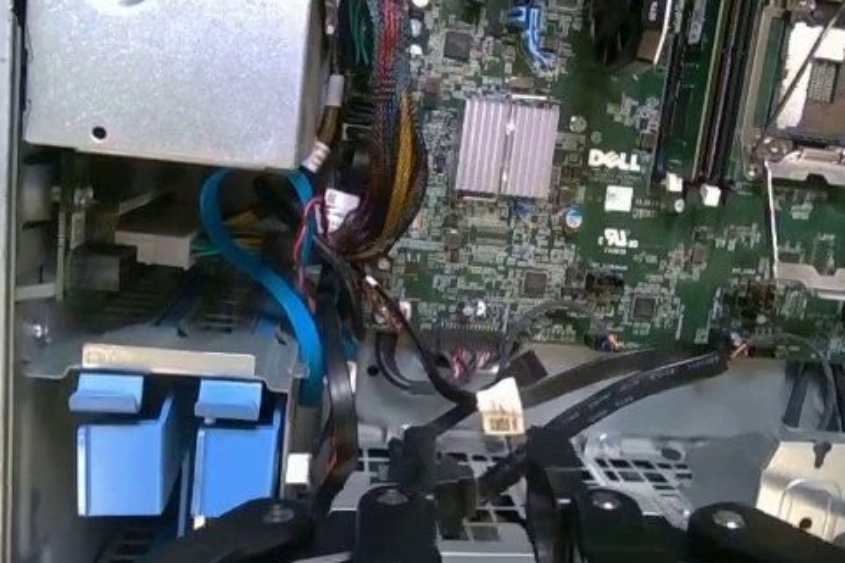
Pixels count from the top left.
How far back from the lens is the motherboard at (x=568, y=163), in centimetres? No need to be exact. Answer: 32
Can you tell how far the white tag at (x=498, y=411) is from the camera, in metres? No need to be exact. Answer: 0.22
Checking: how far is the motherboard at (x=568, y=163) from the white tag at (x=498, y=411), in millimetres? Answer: 147
